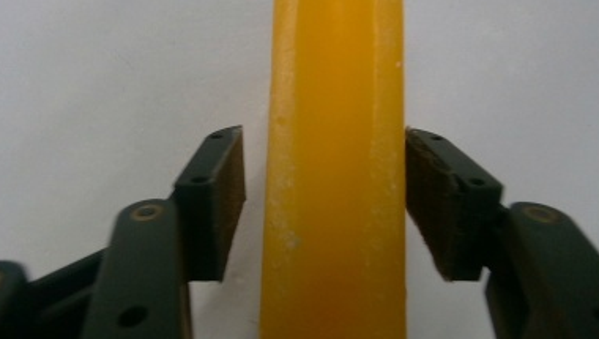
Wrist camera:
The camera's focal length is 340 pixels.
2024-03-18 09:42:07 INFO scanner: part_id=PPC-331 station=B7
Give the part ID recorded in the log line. PPC-331
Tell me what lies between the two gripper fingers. a long yellow-orange object
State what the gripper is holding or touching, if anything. possibly a long yellow-orange object
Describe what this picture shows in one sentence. A long, smooth yellow-orange object lies between the two dark fingers of a gripper, against a plain pale grey surface.
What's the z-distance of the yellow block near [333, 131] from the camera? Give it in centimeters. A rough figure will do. 8 cm
